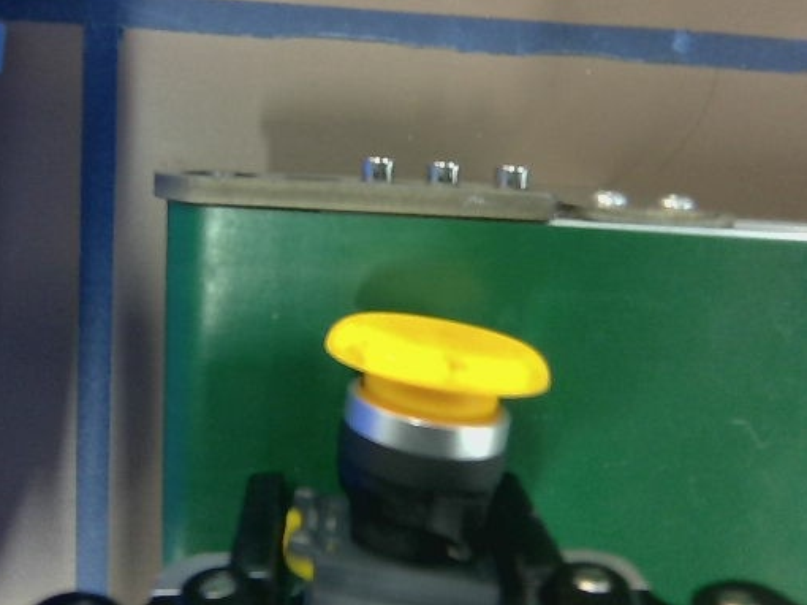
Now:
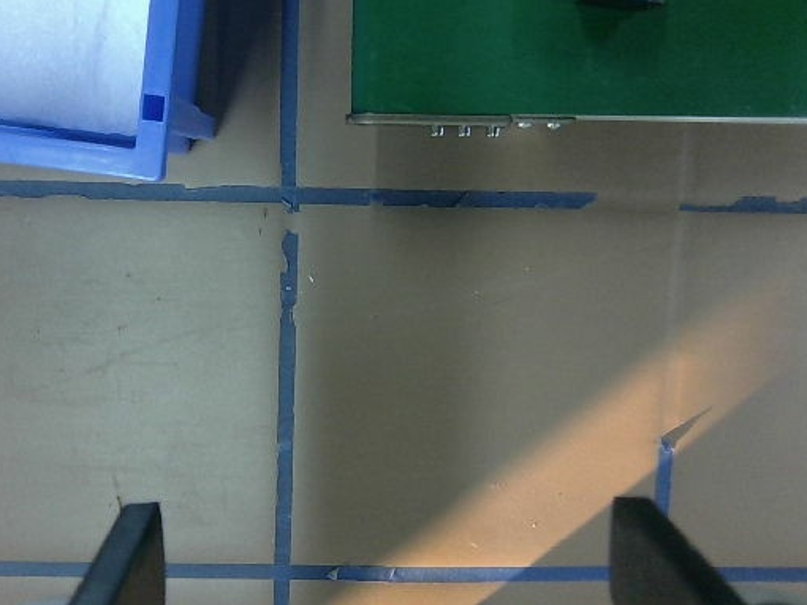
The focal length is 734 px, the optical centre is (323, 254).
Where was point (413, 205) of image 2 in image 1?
out of view
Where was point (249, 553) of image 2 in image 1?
out of view
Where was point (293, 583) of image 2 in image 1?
out of view
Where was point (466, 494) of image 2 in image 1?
out of view
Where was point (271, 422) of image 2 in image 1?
out of view
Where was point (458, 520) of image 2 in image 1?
out of view
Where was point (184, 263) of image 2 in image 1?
out of view
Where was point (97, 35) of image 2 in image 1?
out of view
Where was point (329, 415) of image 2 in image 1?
out of view
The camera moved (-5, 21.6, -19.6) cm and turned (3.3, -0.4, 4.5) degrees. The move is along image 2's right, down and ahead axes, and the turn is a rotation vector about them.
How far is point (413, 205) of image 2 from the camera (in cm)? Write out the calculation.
Match in image 1: out of view, so can't triangulate
Depth by eye ≈ 44.5 cm
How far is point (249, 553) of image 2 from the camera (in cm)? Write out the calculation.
Match in image 1: out of view, so can't triangulate
Depth by eye ≈ 46.7 cm
